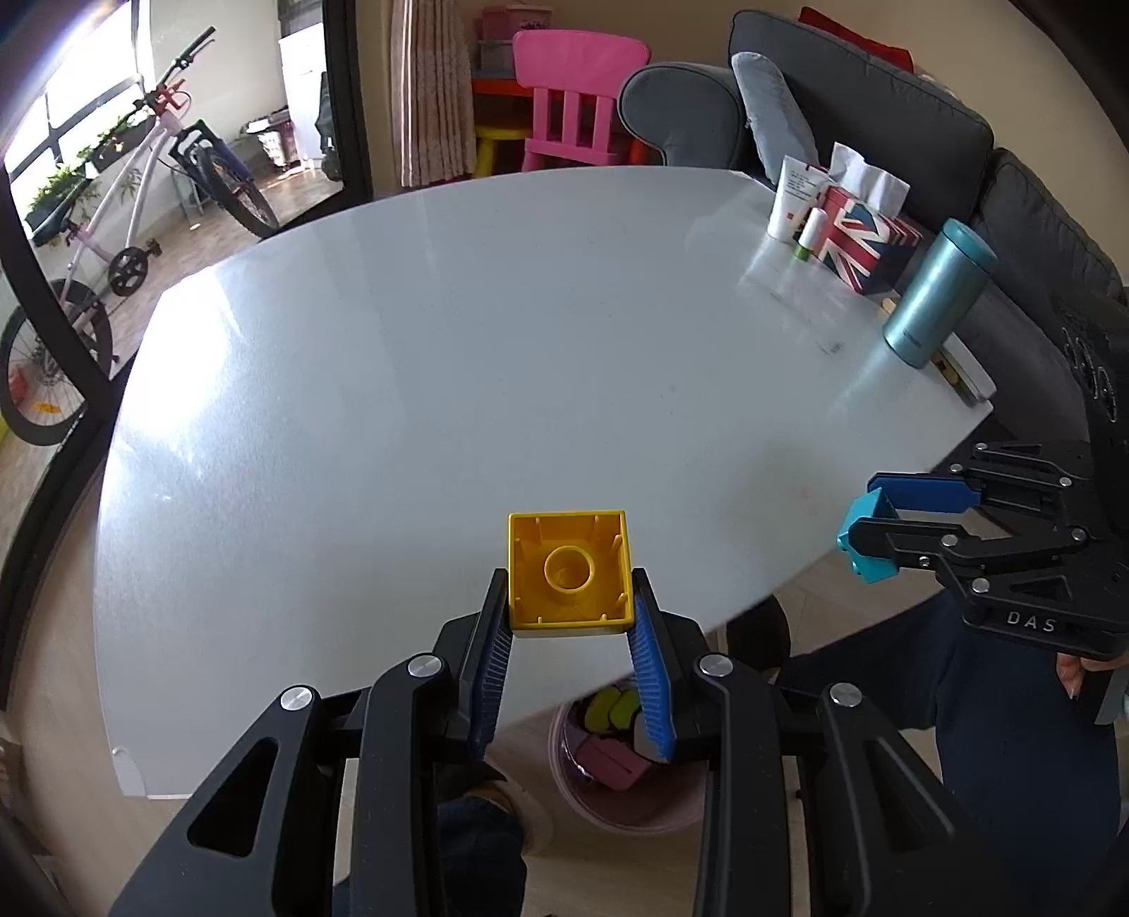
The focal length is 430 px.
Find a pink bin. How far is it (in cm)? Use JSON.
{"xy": [627, 812], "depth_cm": 38.6}
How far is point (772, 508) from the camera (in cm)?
24.0
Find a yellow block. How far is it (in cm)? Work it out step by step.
Position in the image: (569, 573)
Edges: (509, 575), (630, 571)
Span in the image = √((630 − 509)² + (575 − 571)²) = 121 px
True span ≈ 3.3 cm
Depth = focal length × true span ÷ span in the image = 430 × 3.3 ÷ 121 = 11.7 cm
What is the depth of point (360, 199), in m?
1.175
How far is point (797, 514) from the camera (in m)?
0.239
